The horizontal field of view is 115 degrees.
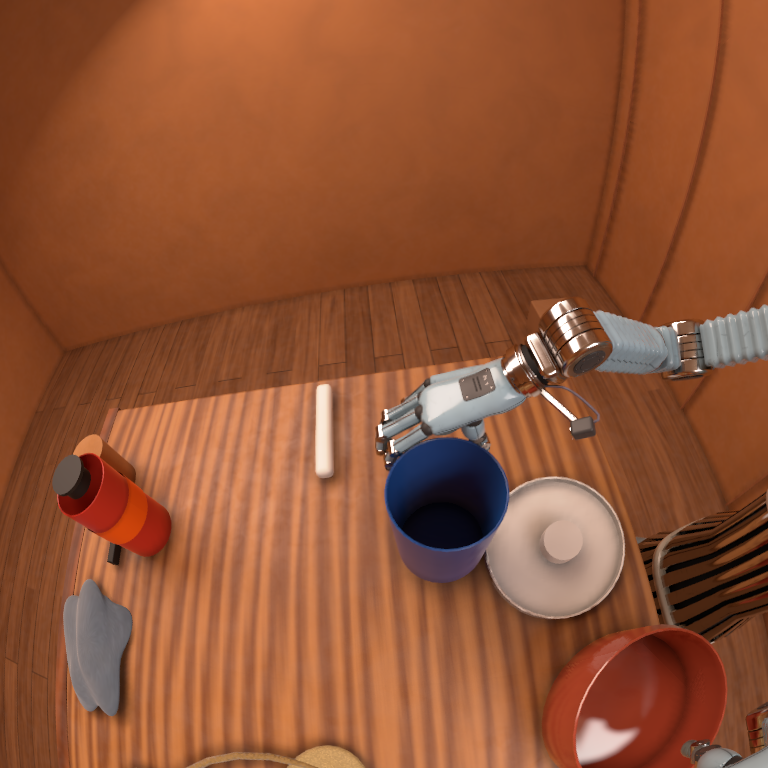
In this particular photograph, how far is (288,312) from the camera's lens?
7.177 ft

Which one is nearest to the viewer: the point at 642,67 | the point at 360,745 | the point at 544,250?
the point at 360,745

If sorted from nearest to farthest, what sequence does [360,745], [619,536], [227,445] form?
[360,745]
[619,536]
[227,445]

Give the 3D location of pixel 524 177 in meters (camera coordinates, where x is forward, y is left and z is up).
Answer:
(1.760, -0.756, 1.112)

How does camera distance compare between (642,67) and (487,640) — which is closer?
(487,640)

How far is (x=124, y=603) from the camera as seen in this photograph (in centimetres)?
55.9

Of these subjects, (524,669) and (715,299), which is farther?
(715,299)

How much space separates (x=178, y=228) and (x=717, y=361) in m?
2.288

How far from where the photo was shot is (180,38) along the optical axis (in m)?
1.020

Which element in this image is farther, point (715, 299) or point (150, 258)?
point (150, 258)

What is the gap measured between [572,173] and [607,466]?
1.817m

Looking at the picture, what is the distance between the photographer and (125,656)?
48.7cm

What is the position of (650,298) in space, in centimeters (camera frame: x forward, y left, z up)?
(159.5, -136.1, 43.7)

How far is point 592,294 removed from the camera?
6.701 feet

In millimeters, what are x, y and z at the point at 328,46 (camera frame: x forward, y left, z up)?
(1190, 240, 1460)

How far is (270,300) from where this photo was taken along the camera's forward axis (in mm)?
2272

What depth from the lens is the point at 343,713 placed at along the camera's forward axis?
44.0 cm

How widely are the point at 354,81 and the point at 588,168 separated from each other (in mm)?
1337

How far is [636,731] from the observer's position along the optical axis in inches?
13.16

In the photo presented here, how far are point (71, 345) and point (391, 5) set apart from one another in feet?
10.022

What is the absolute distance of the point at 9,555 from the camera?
127.0 centimetres

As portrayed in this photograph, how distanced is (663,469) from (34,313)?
3.967 metres

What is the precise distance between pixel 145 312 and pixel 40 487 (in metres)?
1.331
